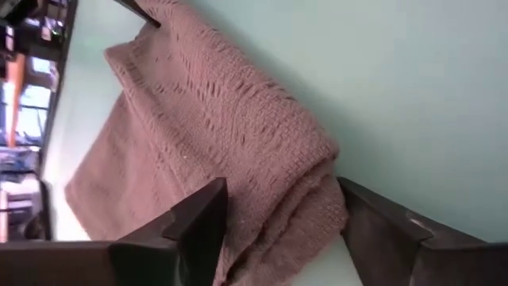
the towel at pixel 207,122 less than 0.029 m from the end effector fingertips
no
